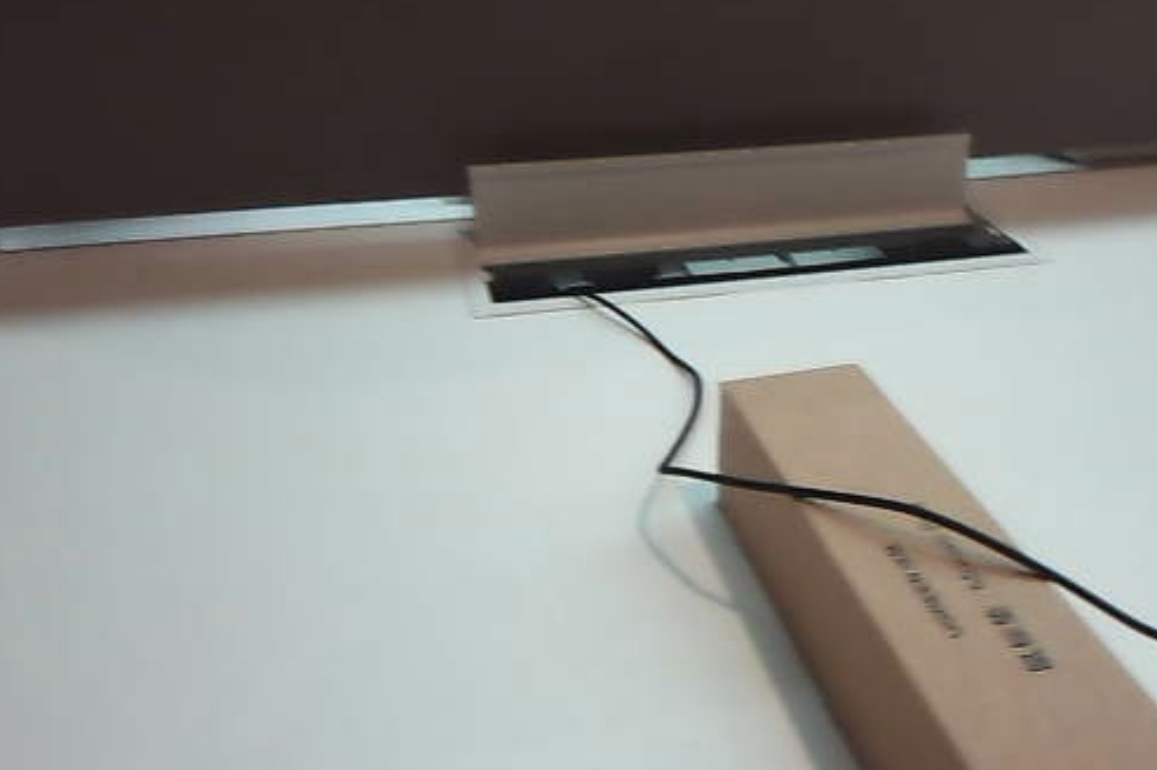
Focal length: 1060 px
The horizontal direction the raised lid must move in the image to reach the box at 968,679 is right.
Against the box at 968,679, in depth from the camera, the raised lid is farther.
The box at 968,679 is the target; the vertical direction the raised lid needs to travel in the image is down.
